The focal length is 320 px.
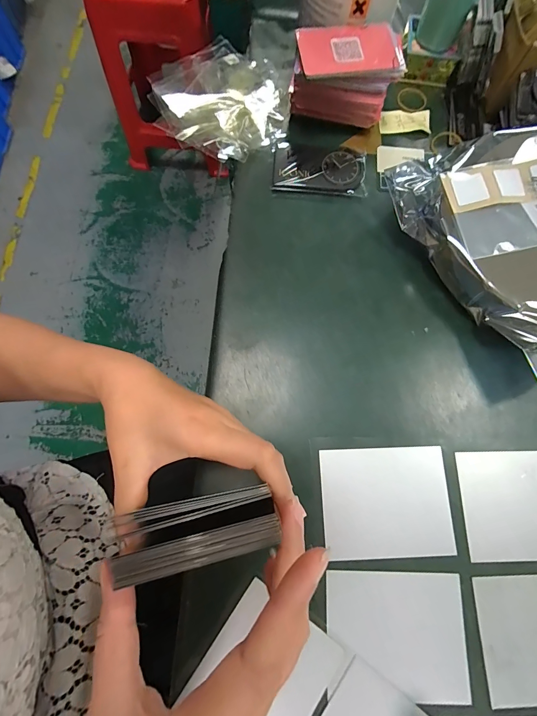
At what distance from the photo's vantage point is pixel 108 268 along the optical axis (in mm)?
1107

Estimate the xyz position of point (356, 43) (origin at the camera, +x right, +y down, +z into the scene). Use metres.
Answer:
(0.080, -0.283, 0.286)

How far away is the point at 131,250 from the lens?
1.128 m

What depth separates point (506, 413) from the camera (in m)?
0.269

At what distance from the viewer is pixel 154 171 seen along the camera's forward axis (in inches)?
47.27

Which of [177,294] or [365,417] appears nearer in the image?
[365,417]

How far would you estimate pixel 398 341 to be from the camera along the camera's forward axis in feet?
0.928

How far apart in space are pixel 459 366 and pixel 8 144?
66.38 inches

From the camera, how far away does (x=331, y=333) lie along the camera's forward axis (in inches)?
11.37

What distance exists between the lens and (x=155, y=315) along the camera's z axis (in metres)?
1.076

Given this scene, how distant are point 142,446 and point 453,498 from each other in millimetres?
240

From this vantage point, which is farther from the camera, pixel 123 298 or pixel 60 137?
pixel 60 137

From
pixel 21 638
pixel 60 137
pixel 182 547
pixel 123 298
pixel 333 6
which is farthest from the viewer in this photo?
pixel 60 137

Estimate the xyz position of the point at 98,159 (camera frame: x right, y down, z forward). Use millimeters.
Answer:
(-657, -768, 1226)

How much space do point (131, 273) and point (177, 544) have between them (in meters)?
1.124

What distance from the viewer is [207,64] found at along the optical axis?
13.04 inches

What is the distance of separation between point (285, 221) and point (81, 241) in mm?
1099

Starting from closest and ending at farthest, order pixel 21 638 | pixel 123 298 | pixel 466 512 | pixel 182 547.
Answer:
pixel 182 547 → pixel 21 638 → pixel 466 512 → pixel 123 298

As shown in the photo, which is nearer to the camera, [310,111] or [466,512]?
[466,512]

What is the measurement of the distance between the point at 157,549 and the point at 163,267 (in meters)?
1.095

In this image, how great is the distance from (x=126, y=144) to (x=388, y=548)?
5.102 ft

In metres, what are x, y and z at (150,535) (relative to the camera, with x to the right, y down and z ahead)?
(-0.056, 0.084, 0.150)

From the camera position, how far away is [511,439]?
0.263 meters
